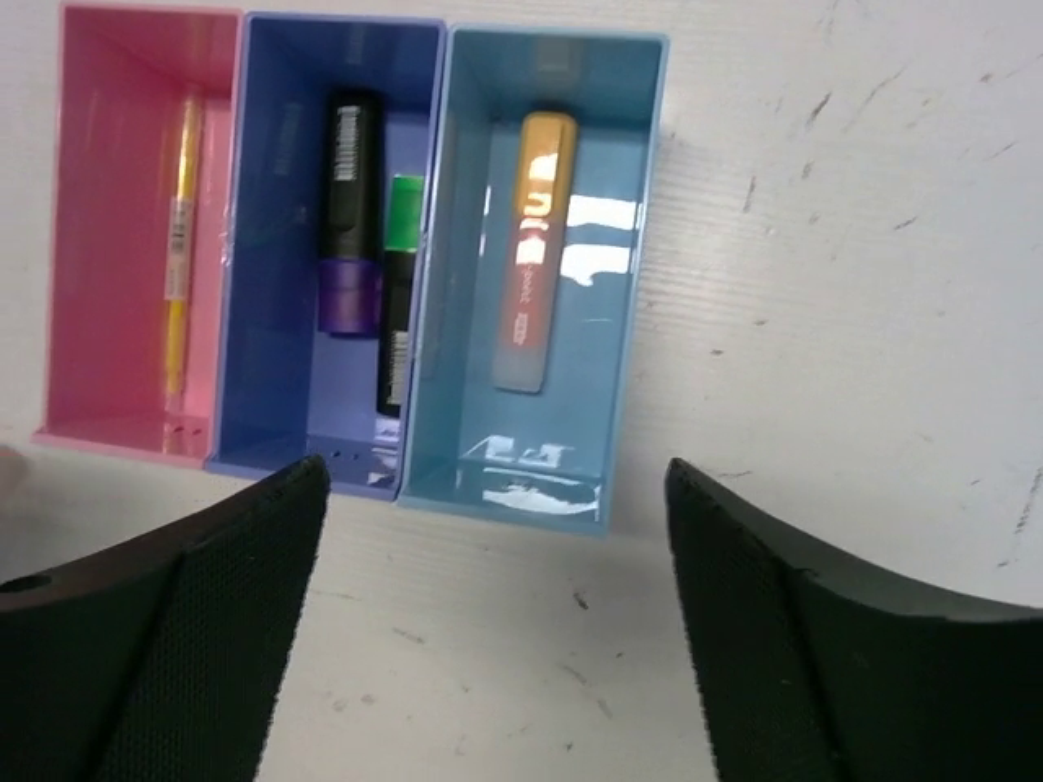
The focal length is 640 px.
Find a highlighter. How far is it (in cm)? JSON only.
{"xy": [541, 186], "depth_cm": 26.4}
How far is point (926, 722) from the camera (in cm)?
5.8
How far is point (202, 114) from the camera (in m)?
0.301
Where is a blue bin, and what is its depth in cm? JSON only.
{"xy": [494, 455], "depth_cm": 29.2}
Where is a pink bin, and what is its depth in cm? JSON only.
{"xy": [132, 61], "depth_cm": 26.5}
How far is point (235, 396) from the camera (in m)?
0.245
